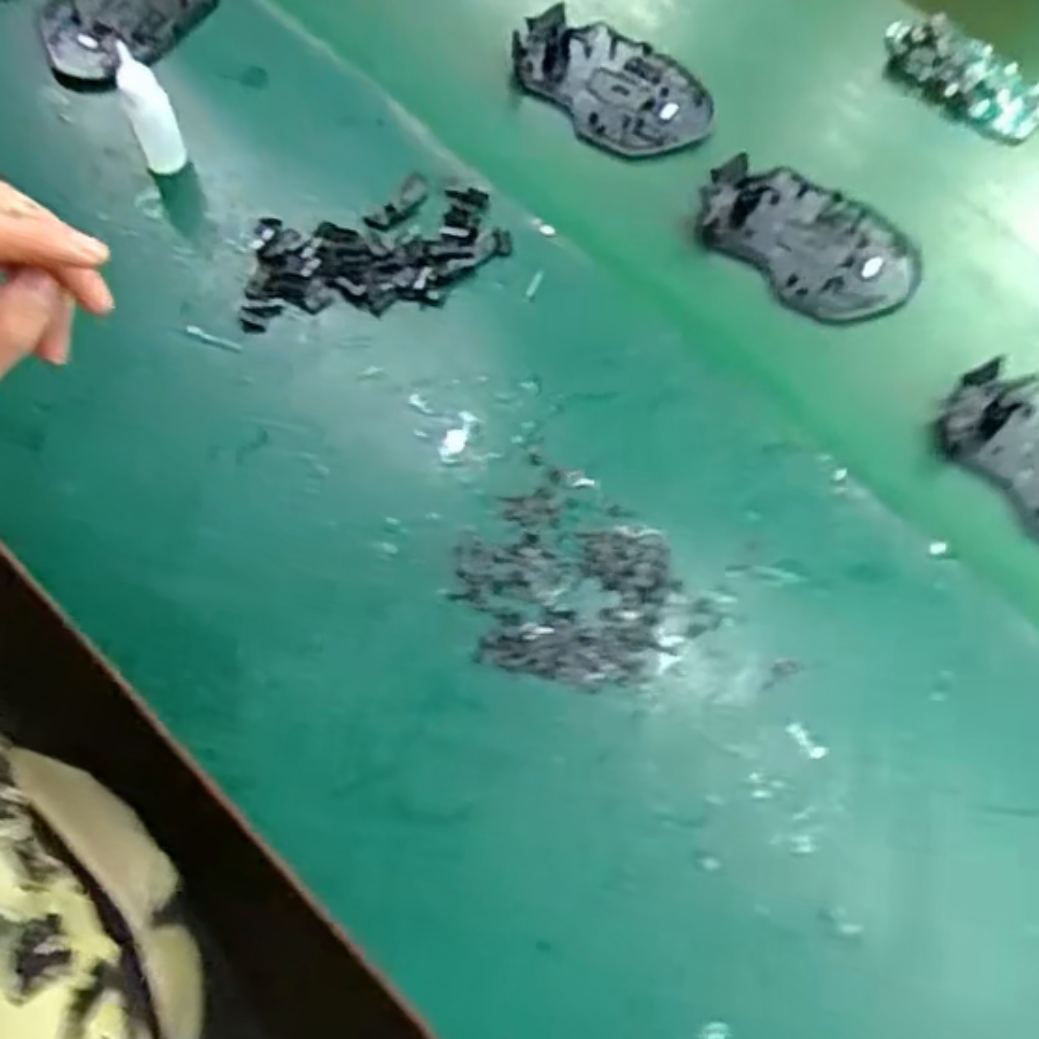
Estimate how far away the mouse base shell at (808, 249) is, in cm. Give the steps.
Endpoints: (699, 192), (910, 298)
True span ≈ 12.3 cm
Apparent span = sqrt((910 - 699)^2 + (298 - 192)^2) = 236 px
Focal length ≈ 1050 px
Depth = focal length * true span / apparent span = 1050 * 12.3 / 236 = 54.7 cm
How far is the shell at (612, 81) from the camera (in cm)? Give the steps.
Endpoints: (511, 44), (709, 135)
True span ≈ 12.2 cm
Apparent span = sqrt((709 - 511)^2 + (135 - 44)^2) = 218 px
Depth = focal length * true span / apparent span = 1050 * 12.2 / 218 = 58.8 cm
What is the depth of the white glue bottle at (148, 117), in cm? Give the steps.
Endpoints: (119, 41), (174, 174)
True span ≈ 7.2 cm
Apparent span = sqrt((174 - 119)^2 + (174 - 41)^2) = 144 px
Depth = focal length * true span / apparent span = 1050 * 7.2 / 144 = 52.5 cm
